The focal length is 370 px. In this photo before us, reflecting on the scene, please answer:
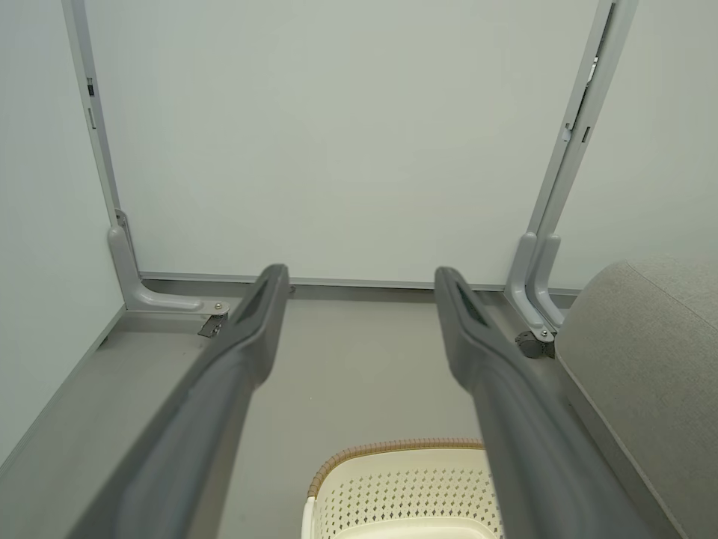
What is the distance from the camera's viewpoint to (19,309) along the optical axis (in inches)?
18.37

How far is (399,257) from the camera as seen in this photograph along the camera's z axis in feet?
2.975

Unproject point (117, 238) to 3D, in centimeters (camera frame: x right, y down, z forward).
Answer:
(-45.4, -5.8, 67.1)

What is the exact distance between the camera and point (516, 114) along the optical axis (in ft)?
2.503

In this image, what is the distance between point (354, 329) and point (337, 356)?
3.99 inches

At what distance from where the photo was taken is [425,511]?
523 mm

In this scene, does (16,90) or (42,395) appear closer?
(16,90)

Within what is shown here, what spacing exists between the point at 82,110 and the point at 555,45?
867 millimetres

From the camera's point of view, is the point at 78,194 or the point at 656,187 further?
the point at 656,187

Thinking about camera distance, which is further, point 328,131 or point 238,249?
point 238,249

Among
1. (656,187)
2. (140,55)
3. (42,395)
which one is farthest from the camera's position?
(656,187)

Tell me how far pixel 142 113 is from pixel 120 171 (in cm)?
13.3

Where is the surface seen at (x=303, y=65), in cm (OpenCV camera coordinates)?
(-10.4, -38.4, 67.2)

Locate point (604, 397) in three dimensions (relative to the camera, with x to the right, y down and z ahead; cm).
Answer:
(38.6, 20.2, 57.9)

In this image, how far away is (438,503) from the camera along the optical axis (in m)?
0.521

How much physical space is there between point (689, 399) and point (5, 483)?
95.3cm

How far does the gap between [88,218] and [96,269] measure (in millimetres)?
96

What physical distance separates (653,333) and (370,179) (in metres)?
0.561

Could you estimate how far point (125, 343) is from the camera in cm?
77.1

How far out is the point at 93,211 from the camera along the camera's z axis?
0.619 metres

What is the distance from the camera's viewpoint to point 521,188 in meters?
0.847

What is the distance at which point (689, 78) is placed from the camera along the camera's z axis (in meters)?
0.746

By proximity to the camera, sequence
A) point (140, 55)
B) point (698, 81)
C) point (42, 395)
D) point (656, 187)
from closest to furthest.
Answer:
1. point (42, 395)
2. point (140, 55)
3. point (698, 81)
4. point (656, 187)
